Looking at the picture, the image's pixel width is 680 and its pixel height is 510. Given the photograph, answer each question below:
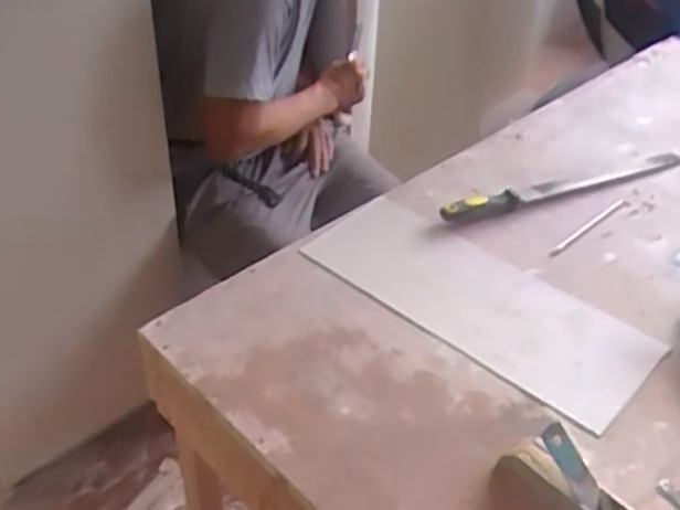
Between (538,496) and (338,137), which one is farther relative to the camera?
(338,137)

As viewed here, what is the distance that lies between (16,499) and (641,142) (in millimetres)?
1393

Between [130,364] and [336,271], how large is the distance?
0.635 meters

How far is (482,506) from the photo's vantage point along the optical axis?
73.3cm

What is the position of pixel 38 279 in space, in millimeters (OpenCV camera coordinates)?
(-510, 42, 1297)

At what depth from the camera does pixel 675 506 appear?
0.727 meters

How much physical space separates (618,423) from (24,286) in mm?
976

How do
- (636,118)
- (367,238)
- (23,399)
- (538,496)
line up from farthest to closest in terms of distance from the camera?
1. (23,399)
2. (636,118)
3. (367,238)
4. (538,496)

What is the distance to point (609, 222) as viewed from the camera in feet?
3.529

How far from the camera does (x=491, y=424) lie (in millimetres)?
797

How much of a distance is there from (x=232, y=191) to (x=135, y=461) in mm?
668

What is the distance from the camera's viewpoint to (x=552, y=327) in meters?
0.914

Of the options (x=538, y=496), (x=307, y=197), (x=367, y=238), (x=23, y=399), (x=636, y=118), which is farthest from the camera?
(x=307, y=197)

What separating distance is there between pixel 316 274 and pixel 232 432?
0.803ft

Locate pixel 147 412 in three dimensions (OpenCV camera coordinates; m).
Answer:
(-0.439, 0.358, 1.754)

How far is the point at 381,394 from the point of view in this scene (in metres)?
0.826

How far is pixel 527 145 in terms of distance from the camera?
4.022ft

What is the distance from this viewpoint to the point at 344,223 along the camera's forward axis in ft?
3.443

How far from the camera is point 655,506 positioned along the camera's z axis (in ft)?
2.416

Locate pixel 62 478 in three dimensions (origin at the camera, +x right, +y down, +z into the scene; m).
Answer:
(-0.593, 0.477, 1.639)

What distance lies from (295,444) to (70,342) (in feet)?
2.480

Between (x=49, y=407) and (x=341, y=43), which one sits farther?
(x=341, y=43)

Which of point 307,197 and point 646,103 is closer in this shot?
point 646,103
